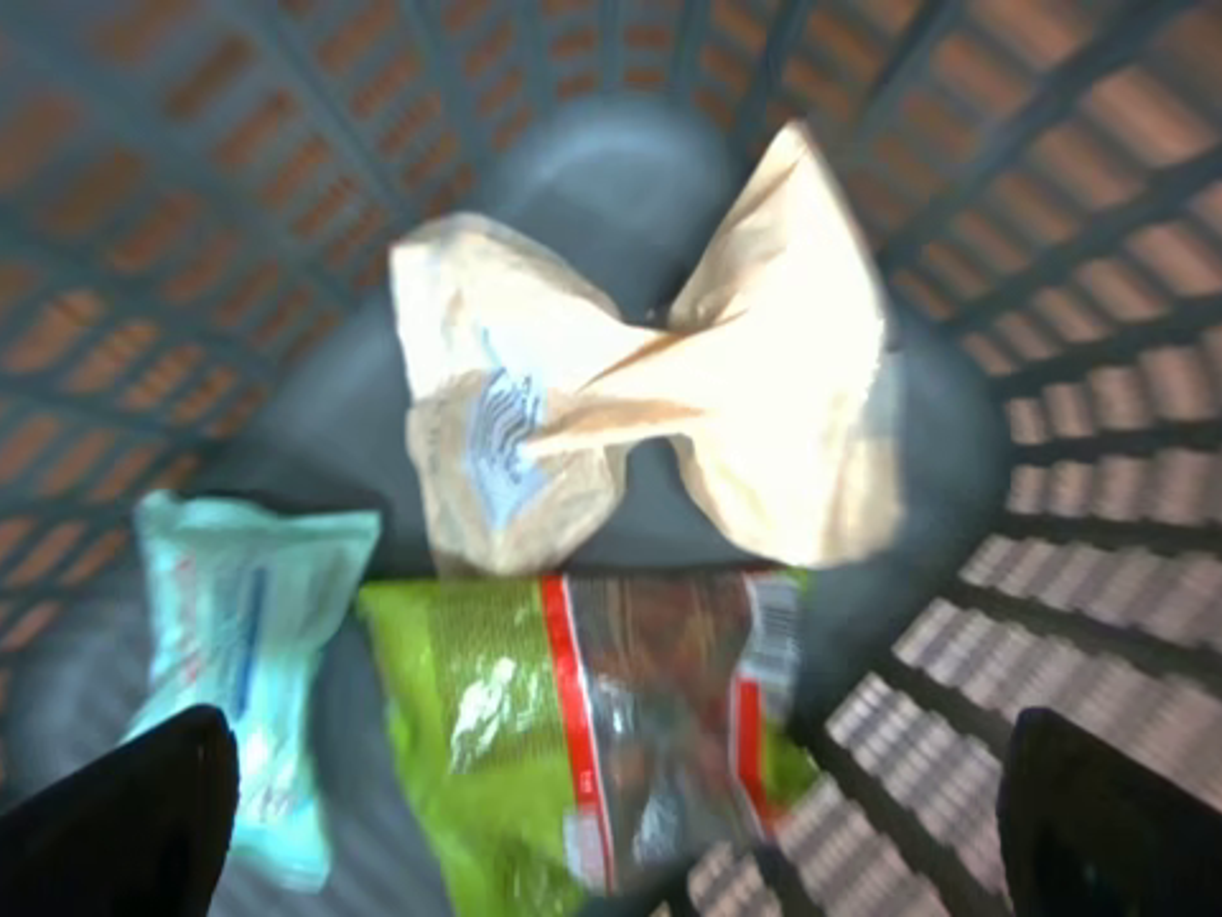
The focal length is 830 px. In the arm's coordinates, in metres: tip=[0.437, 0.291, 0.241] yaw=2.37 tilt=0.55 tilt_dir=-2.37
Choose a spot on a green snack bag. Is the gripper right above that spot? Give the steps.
Green snack bag: pixel (589, 689)
Where the gripper would land: (592, 609)
Gap right in the picture ~ -0.001 m
Gap up in the picture ~ -0.026 m
Picture right, in the arm's axes = (cos(yaw), sin(yaw)) = (cos(2.37), sin(2.37)) = (-0.717, 0.697)
Picture up, in the arm's axes = (-sin(yaw), cos(yaw)) = (-0.697, -0.717)
Move = gap right * picture right + gap up * picture up = -0.001 * (-0.717, 0.697) + (-0.026) * (-0.697, -0.717) = (0.019, 0.018) m
Target = tip + move = (0.437, 0.291) + (0.019, 0.018) = (0.456, 0.309) m
Length of the move = sqrt(0.019**2 + 0.018**2) = 0.026 m
Lined up (within 0.02 m)? 0.026 >= 0.02, so no
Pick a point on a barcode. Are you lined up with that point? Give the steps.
Barcode: pixel (770, 658)
Where the gripper would land: (592, 609)
Gap right in the picture ~ 0.061 m
Gap up in the picture ~ -0.017 m
Picture right, in the arm's axes = (cos(yaw), sin(yaw)) = (cos(2.37), sin(2.37)) = (-0.717, 0.697)
Picture up, in the arm's axes = (-sin(yaw), cos(yaw)) = (-0.697, -0.717)
Move = gap right * picture right + gap up * picture up = 0.061 * (-0.717, 0.697) + (-0.017) * (-0.697, -0.717) = (-0.032, 0.055) m
Target = tip + move = (0.437, 0.291) + (-0.032, 0.055) = (0.405, 0.346) m
Length of the move = sqrt((-0.032)**2 + 0.055**2) = 0.064 m
Lined up (within 0.02 m)? 0.064 >= 0.02, so no
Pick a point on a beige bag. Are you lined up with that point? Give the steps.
Beige bag: pixel (742, 383)
Where the gripper would land: (592, 609)
Gap right in the picture ~ 0.047 m
Gap up in the picture ~ 0.074 m
Picture right, in the arm's axes = (cos(yaw), sin(yaw)) = (cos(2.37), sin(2.37)) = (-0.717, 0.697)
Picture up, in the arm's axes = (-sin(yaw), cos(yaw)) = (-0.697, -0.717)
Move = gap right * picture right + gap up * picture up = 0.047 * (-0.717, 0.697) + 0.074 * (-0.697, -0.717) = (-0.085, -0.020) m
Target = tip + move = (0.437, 0.291) + (-0.085, -0.020) = (0.352, 0.271) m
Length of the move = sqrt((-0.085)**2 + (-0.020)**2) = 0.087 m
Lined up (within 0.02 m)? 0.087 >= 0.02, so no
